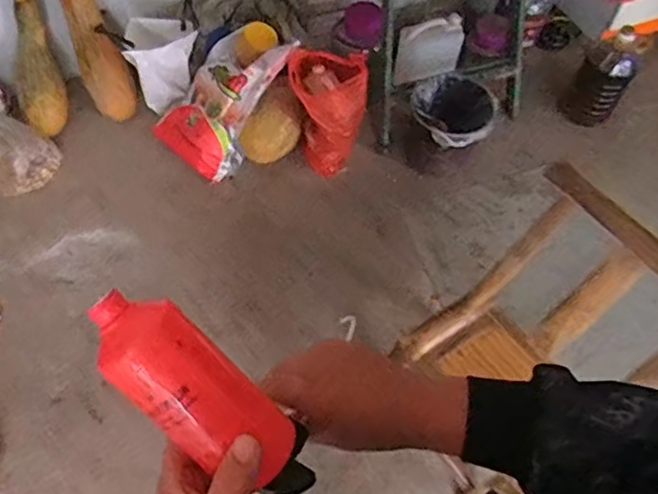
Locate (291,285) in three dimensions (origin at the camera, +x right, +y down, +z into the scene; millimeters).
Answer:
(-114, 111, 1742)

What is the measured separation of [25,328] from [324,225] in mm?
956

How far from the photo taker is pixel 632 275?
129.8 cm

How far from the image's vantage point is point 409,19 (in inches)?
77.58

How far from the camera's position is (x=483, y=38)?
2.052 meters

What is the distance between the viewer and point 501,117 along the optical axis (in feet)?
6.365

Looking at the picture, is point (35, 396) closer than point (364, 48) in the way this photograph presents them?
Yes

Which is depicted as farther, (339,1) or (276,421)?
(339,1)

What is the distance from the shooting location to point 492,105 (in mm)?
1886

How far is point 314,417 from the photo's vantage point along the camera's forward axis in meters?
0.515

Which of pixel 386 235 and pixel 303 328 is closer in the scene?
pixel 303 328

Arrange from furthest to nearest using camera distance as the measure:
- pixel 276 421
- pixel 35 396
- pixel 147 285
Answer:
pixel 147 285 > pixel 35 396 > pixel 276 421

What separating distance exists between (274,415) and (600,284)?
1.077 metres

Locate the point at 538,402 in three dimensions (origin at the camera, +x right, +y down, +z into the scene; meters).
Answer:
(0.165, 0.123, 0.501)

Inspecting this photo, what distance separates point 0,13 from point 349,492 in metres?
1.811

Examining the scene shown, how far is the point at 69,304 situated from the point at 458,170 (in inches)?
50.77

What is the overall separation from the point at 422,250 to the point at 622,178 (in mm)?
640

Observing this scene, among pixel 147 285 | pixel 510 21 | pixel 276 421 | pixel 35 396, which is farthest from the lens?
pixel 510 21

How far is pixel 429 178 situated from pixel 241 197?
2.031 ft

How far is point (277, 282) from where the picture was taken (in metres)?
1.741

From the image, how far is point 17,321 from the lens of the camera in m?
1.684

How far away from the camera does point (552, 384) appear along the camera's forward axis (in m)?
0.509

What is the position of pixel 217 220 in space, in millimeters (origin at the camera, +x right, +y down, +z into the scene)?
(-356, -86, 1852)
